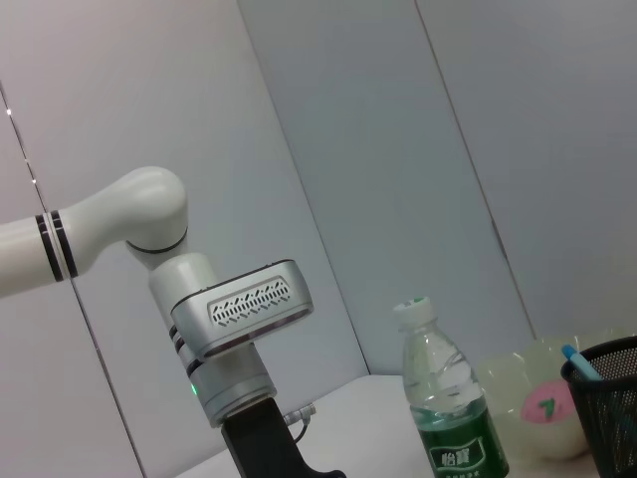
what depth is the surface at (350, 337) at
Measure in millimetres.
1055 millimetres
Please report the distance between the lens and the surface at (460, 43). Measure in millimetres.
683 millimetres
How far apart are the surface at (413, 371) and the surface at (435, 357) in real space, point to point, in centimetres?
2.3 centimetres
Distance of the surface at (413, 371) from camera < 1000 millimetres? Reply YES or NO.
YES
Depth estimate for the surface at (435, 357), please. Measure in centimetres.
47.2 centimetres
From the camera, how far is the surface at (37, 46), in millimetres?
878 millimetres
